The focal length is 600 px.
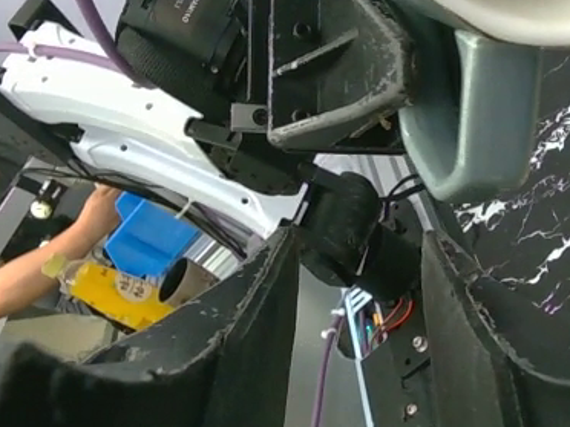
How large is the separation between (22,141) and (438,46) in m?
0.443

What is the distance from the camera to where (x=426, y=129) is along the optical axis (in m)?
0.133

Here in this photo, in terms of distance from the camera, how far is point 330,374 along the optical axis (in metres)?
0.613

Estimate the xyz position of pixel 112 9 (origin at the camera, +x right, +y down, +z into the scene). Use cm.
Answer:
(-20.0, -23.8, 71.2)

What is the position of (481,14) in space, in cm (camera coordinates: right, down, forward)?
(2.9, -3.0, 8.5)

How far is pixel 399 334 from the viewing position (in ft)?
1.813

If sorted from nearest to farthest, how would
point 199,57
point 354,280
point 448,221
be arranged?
point 199,57 < point 354,280 < point 448,221

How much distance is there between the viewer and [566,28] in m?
0.086

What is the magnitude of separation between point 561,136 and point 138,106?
0.362 meters

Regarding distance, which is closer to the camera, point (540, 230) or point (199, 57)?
point (199, 57)

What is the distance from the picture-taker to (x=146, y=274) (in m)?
1.062

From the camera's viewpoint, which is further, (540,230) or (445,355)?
(540,230)

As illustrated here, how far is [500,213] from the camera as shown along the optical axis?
0.531m

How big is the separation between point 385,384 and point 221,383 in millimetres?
491

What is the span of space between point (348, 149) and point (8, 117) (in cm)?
34.6

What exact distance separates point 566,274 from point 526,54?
1.301 ft

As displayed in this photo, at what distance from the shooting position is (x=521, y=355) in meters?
0.069

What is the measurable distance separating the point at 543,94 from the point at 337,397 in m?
0.357

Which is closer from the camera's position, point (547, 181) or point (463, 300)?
point (463, 300)

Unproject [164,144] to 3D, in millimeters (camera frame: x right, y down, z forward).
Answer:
(-88, -52, 460)

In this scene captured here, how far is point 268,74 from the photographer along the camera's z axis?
0.217 m

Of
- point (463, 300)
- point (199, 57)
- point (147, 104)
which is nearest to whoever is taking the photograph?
point (463, 300)

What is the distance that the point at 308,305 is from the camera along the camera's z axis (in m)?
0.702
